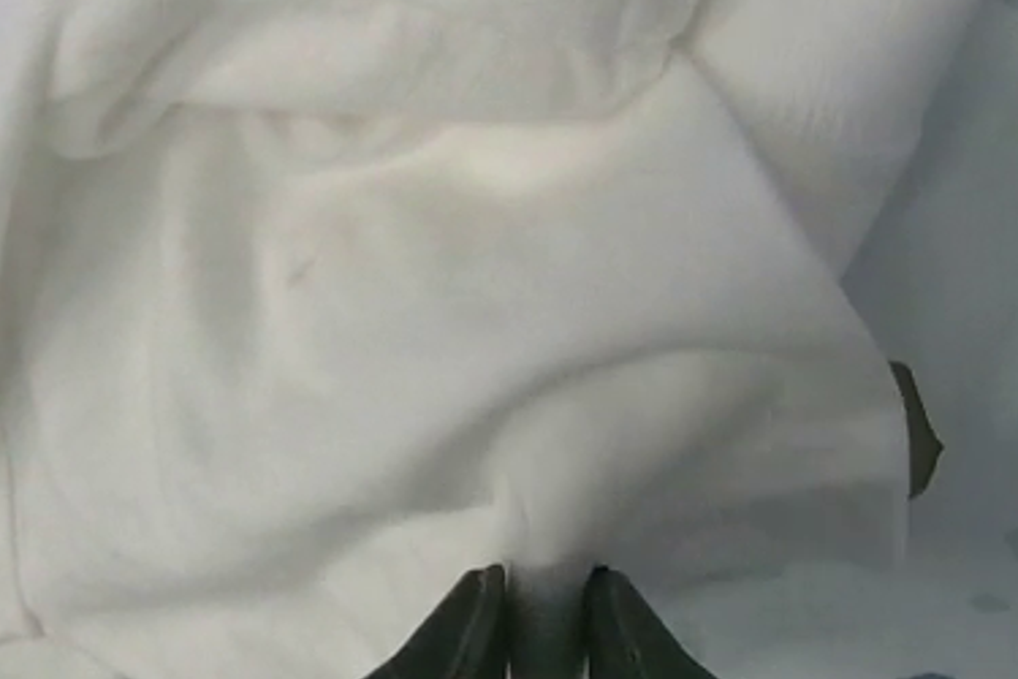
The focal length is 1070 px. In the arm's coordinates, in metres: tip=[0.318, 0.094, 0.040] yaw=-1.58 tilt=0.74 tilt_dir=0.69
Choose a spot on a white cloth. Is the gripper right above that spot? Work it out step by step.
White cloth: at (245, 218)
Spot straight below the gripper: (543, 596)
Error right in the picture ≈ -0.047 m
Error up in the picture ≈ 0.050 m
Picture right, in the arm's axes = (cos(yaw), sin(yaw)) = (cos(-1.58), sin(-1.58)) = (-0.009, -1.000)
Picture up, in the arm's axes = (-sin(yaw), cos(yaw)) = (1.000, -0.009)
Move = error right × picture right + error up × picture up = -0.047 × (-0.009, -1.000) + 0.050 × (1.000, -0.009) = (0.050, 0.047) m
Target = tip + move = (0.318, 0.094) + (0.050, 0.047) = (0.368, 0.141) m
Length of the move = √(0.050² + 0.047²) = 0.069 m
Lined up (within 0.02 m)? 0.069 ≥ 0.02, so no
